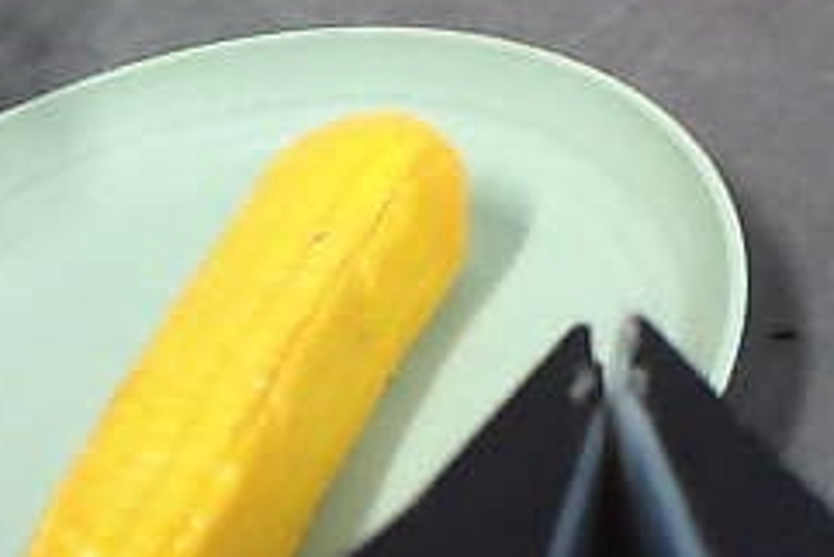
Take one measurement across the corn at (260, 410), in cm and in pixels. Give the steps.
Real span ≈ 4.0 cm
Endpoints: (148, 342), (343, 461)
Apparent span = √((343 − 148)² + (461 − 342)²) = 228 px
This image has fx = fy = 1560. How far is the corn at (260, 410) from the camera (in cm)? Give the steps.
Distance from the camera = focal length × real span / apparent span = 1560 × 4.0 / 228 = 27.4 cm
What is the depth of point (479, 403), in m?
0.30
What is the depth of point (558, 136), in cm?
35.1
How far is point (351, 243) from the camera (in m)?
0.29
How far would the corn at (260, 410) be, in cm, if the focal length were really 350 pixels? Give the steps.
Distance from the camera = focal length × real span / apparent span = 350 × 4.0 / 228 = 6.1 cm
